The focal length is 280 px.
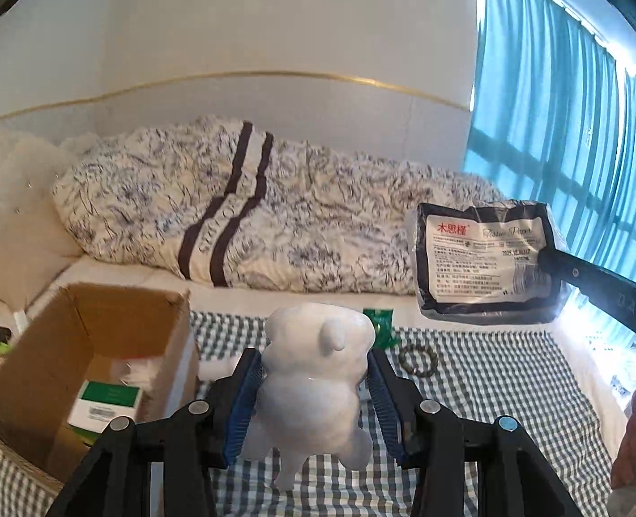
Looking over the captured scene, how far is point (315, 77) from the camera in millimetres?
1073

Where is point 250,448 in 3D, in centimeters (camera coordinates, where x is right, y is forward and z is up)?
(-2.6, 8.7, -7.4)

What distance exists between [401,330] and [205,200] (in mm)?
629

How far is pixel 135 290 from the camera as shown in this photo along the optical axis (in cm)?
30.5

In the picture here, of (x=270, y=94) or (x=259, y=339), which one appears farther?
(x=270, y=94)

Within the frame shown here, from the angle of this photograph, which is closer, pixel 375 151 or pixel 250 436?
pixel 250 436

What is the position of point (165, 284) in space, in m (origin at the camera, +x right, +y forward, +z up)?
(-0.359, 0.578, -0.055)

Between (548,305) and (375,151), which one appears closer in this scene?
(548,305)

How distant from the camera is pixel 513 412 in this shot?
0.33 metres

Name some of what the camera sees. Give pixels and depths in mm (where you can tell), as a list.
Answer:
- rumpled quilt [279, 228]: 702 mm
- bead bracelet [416, 359]
- white figurine [316, 381]: 90 mm
- green-and-white carton [103, 400]: 213 mm
- open cardboard box [81, 336]: 307 mm
- checked cloth [511, 381]: 394 mm

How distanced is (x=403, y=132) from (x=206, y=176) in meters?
0.92

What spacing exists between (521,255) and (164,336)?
0.42 m

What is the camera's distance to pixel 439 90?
1066 mm

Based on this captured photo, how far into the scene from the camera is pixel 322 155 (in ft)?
3.21

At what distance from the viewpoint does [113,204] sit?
622mm

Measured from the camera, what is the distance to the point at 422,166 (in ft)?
3.05

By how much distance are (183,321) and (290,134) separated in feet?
3.64

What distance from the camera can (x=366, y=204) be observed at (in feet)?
2.78
